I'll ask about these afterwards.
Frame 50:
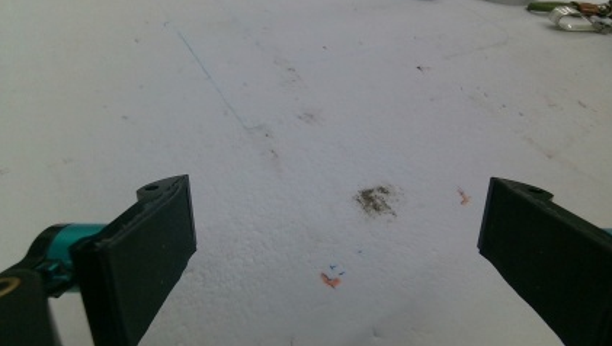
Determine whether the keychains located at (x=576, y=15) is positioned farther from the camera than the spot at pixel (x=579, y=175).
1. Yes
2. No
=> 1.
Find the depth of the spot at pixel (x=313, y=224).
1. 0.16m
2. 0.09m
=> 1.
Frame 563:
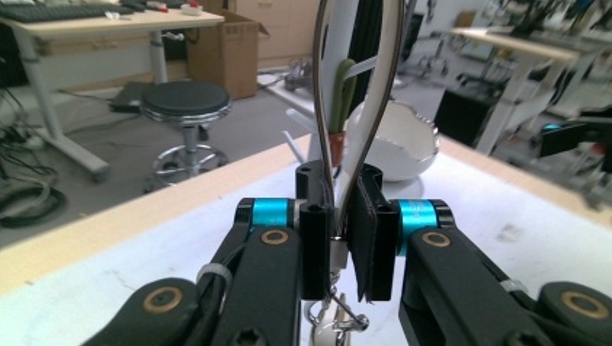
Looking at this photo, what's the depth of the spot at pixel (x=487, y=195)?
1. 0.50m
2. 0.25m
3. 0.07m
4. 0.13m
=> 1.
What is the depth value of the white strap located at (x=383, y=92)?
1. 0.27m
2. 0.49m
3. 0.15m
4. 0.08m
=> 4.
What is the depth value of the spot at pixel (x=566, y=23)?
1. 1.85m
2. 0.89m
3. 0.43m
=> 1.
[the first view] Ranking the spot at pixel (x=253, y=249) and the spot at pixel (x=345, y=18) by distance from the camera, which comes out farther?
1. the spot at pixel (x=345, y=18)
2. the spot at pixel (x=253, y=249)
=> 1.
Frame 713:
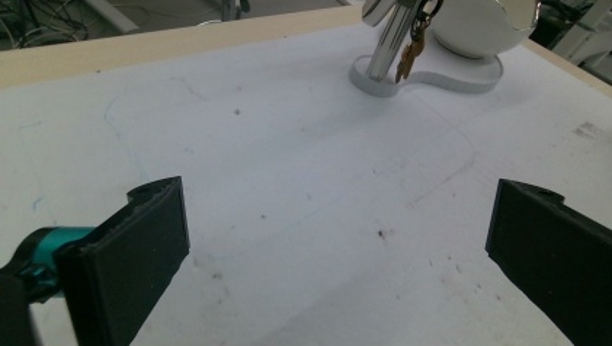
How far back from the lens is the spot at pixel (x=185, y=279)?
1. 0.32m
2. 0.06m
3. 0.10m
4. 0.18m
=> 4.
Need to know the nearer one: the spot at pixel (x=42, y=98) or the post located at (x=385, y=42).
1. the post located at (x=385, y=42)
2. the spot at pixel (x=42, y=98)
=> 2.
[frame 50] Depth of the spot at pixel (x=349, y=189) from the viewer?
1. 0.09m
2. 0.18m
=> 2.
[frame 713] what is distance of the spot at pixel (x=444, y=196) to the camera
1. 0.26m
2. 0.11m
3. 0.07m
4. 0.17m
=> 1.
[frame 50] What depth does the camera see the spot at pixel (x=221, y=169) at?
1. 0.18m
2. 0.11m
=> 1.
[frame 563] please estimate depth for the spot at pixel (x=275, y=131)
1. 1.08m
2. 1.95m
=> 2.
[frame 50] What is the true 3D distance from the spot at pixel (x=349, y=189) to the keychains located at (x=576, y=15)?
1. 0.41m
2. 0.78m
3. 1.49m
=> 1.
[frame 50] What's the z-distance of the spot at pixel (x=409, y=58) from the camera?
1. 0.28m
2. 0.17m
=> 1.
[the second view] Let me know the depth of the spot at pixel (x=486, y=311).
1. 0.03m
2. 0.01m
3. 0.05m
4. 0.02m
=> 3.
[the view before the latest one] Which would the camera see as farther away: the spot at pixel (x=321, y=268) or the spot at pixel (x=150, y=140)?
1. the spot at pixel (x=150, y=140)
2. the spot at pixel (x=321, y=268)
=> 1.
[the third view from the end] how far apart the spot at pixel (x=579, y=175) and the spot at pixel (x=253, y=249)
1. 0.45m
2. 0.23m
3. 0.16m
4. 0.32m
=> 2.
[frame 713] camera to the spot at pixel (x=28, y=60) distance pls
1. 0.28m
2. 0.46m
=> 1.
